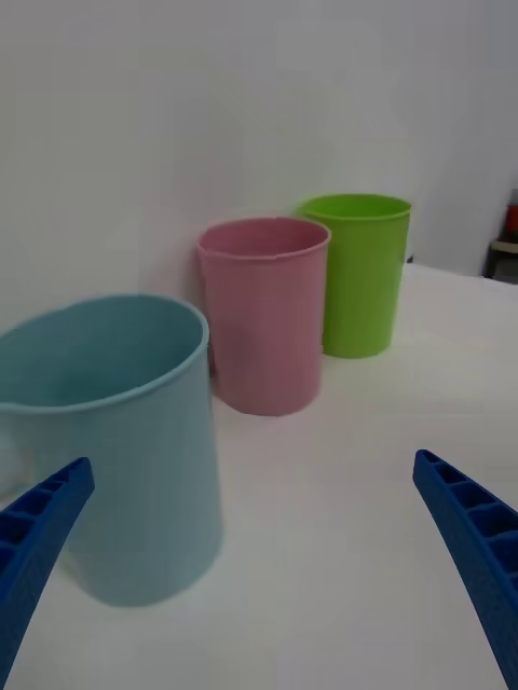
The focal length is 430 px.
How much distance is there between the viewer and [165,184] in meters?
0.492

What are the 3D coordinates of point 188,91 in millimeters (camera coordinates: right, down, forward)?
(-78, -288, 472)

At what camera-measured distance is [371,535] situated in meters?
0.406

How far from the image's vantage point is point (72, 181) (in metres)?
0.417

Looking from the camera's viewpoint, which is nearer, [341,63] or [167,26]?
[167,26]

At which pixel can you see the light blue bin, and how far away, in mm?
(120, 442), 266 mm

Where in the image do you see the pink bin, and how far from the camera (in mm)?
(264, 325), 497 mm

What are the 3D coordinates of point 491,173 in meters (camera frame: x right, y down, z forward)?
(0.698, -0.520, 1.253)

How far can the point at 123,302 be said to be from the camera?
379 mm

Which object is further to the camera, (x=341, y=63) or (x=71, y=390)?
(x=341, y=63)

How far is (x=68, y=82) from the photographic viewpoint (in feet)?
1.260

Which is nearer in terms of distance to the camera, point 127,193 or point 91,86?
point 91,86

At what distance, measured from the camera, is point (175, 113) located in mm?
470

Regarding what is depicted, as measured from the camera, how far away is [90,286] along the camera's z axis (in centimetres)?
46.8

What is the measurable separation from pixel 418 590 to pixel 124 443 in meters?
0.279

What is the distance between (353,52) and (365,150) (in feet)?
0.508

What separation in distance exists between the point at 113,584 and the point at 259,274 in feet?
1.052

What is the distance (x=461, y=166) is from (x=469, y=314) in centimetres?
51.7

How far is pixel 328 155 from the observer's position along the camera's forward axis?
2.249ft
